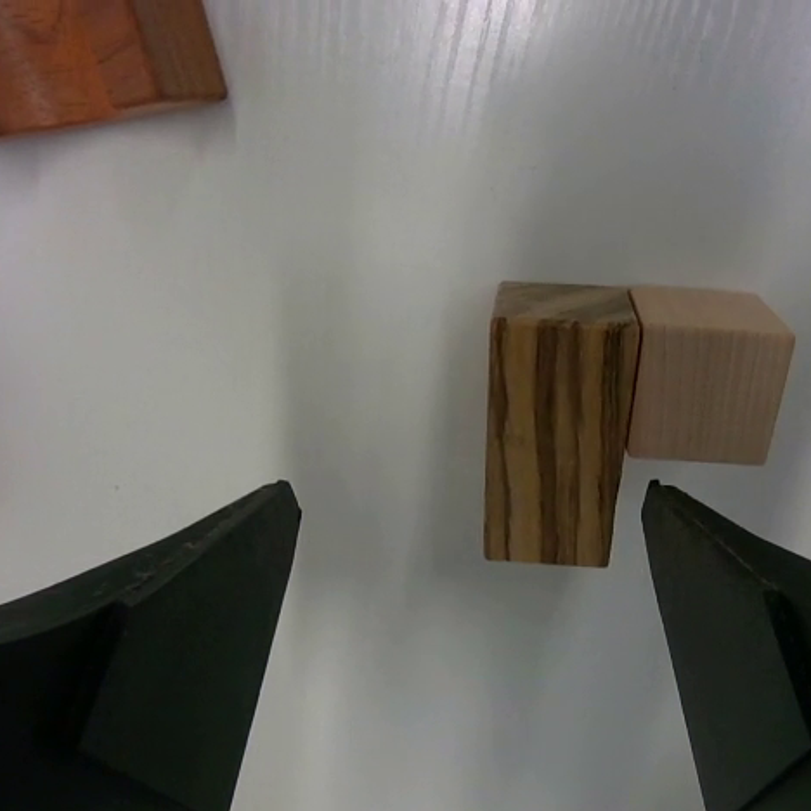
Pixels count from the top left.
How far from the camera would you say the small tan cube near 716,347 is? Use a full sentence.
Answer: The depth of the small tan cube near 716,347 is 131 mm.
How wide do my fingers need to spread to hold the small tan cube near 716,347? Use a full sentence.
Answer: For the small tan cube near 716,347, the width is 29 mm.
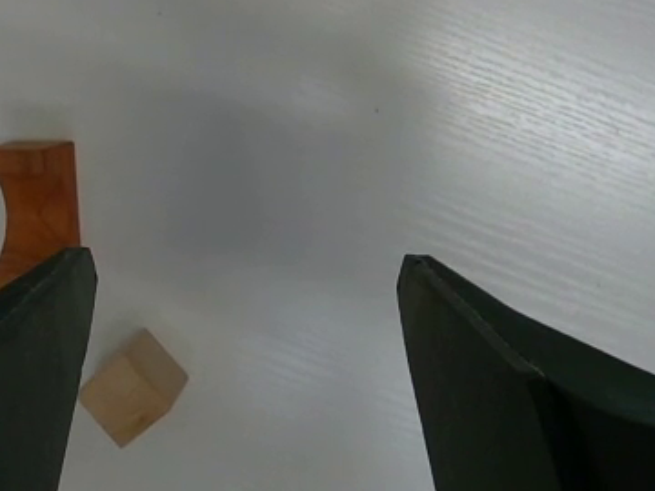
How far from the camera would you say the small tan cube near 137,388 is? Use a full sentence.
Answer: The depth of the small tan cube near 137,388 is 287 mm.
